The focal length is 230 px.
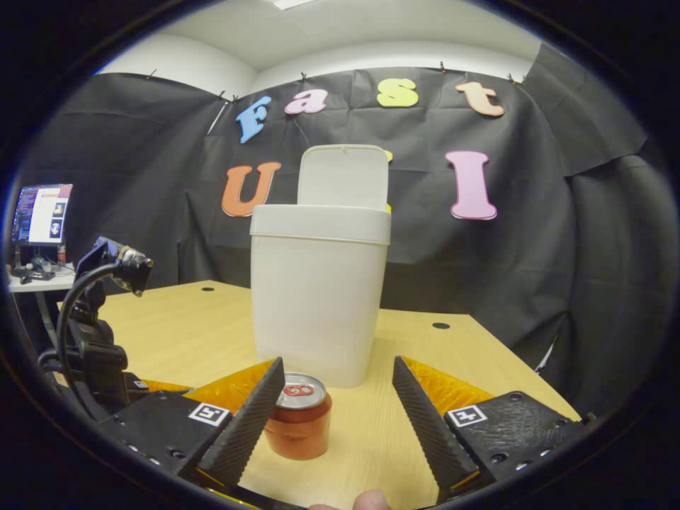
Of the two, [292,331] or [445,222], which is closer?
[292,331]

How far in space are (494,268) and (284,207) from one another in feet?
2.263

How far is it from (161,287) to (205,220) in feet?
1.557

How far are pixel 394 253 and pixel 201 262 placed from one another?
0.916 meters

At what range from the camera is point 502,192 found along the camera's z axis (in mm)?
594

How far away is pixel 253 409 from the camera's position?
0.253 ft

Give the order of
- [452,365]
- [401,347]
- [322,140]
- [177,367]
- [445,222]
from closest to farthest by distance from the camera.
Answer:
1. [177,367]
2. [452,365]
3. [401,347]
4. [445,222]
5. [322,140]

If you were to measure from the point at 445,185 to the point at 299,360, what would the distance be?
72.2 centimetres

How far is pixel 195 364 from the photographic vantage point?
0.957 ft

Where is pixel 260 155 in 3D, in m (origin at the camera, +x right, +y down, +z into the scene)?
(-0.384, -0.547, 0.940)

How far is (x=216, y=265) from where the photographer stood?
962 millimetres

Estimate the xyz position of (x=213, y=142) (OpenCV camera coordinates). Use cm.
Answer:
(-75.3, -76.8, 102.6)

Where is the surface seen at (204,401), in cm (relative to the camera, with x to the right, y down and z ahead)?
(-6.7, 7.9, 7.1)

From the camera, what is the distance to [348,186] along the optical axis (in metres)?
0.444

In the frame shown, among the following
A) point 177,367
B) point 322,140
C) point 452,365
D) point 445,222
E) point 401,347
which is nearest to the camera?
point 177,367

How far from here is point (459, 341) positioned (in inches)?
17.89

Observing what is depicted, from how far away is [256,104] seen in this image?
3.225 feet

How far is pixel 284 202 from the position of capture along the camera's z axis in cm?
87.3

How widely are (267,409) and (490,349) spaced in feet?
1.673

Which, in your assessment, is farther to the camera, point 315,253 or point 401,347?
point 401,347

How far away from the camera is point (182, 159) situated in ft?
3.031

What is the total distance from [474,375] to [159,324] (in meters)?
0.712

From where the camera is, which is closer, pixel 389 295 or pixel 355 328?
pixel 355 328
